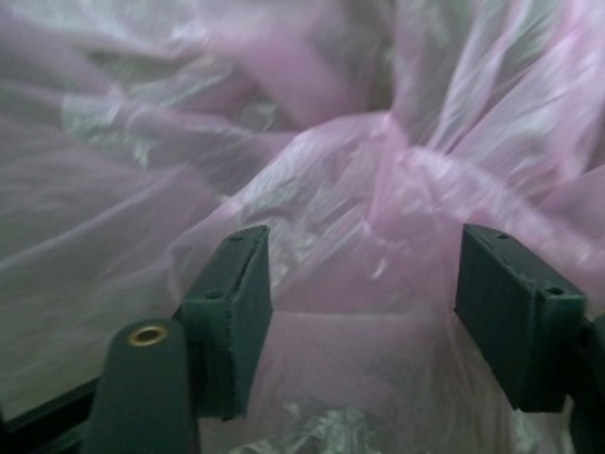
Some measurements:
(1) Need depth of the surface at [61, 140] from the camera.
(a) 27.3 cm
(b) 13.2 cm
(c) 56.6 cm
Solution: (a)
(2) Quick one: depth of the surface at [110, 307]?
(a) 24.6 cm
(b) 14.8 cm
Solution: (a)
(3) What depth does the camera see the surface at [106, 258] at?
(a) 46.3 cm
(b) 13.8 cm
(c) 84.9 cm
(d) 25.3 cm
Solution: (d)
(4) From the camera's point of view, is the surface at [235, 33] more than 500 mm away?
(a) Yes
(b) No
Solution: (b)
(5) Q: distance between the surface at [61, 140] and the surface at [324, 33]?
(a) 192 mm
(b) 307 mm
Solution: (a)
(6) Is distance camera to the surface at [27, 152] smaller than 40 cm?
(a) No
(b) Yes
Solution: (b)
